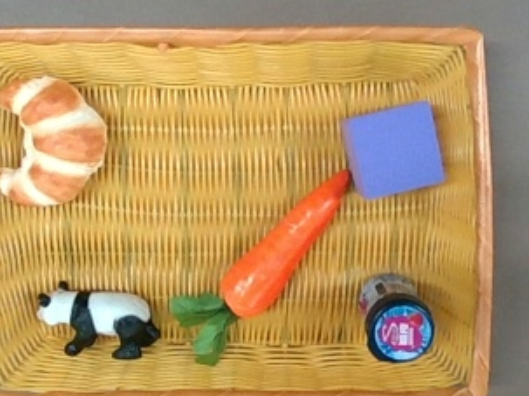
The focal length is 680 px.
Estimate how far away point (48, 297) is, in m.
0.53
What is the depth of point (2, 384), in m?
0.52
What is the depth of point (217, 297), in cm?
55.3
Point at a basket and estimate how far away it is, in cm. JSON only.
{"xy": [220, 117], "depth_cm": 54.5}
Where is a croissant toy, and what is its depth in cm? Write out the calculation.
Location: (67, 133)
Edges: (49, 77), (54, 204)
Apparent size = √((54 - 49)² + (204 - 77)²) = 127 px
True size ≈ 9.6 cm
Depth = focal length · true size / apparent size = 680 · 9.6 / 127 = 51.4 cm
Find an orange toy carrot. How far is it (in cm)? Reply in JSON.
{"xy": [255, 281], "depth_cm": 51.9}
